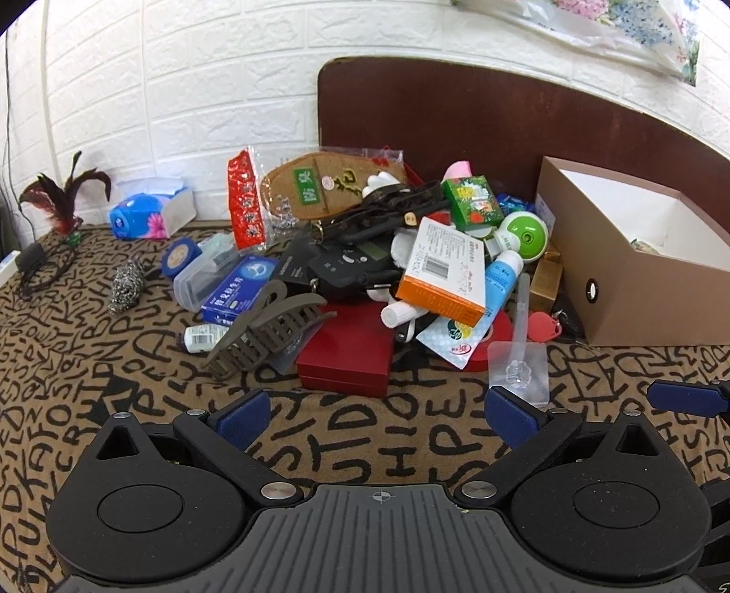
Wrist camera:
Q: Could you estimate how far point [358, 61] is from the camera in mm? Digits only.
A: 381
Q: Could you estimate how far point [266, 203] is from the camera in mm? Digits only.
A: 313
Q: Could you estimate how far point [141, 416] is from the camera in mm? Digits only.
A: 229
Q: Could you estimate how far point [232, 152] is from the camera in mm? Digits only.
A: 482
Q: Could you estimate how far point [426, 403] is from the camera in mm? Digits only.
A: 258
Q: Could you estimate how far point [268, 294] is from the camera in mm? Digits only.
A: 286
